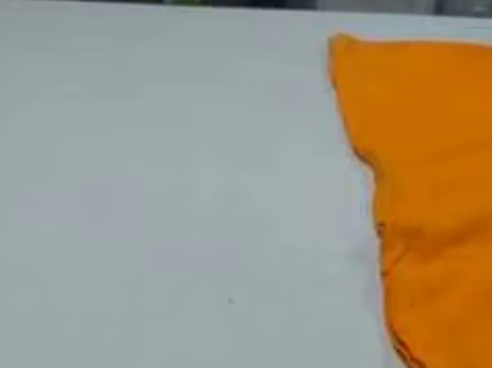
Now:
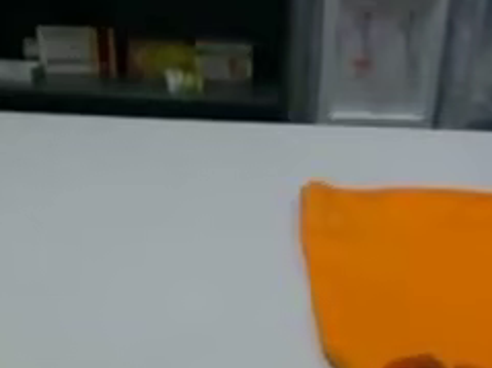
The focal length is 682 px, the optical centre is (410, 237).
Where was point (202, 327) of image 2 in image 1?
[213, 177]
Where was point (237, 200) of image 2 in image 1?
[241, 73]
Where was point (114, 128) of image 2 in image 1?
[115, 11]
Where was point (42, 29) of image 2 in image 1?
out of view
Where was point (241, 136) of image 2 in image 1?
[242, 19]
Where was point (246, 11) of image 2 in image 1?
out of view
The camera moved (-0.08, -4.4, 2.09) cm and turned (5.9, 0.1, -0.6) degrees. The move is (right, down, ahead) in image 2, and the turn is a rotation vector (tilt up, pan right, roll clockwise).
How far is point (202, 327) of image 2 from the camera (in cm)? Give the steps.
Match in image 1: (213, 177)
Lens distortion: small
With the camera's turn undone = (213, 177) rotated by (-5.9, -0.1, 0.6) degrees = (213, 245)
Shift in y = 245 - 327 = -82 px
Pixels from centre = 245 - 237 = 8 px
Depth = (focal length * move down - pixels from centre * move ahead) / shift = (682 * (-4.4) - 8 * 2.09) / (-82) = (-3000.8 - 16.72) / (-82) = -3017.52 / (-82) = 36.8 cm
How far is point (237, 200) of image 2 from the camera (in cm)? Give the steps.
Match in image 1: (241, 73)
Lens distortion: small
With the camera's turn undone = (241, 73) rotated by (-5.9, -0.1, 0.6) degrees = (244, 144)
Shift in y = 144 - 200 = -56 px
Pixels from centre = 144 - 237 = -93 px
Depth = (focal length * move down - pixels from centre * move ahead) / shift = (682 * (-4.4) - (-93) * 2.09) / (-56) = (-3000.8 - (-194.37)) / (-56) = -2806.43 / (-56) = 50.1 cm
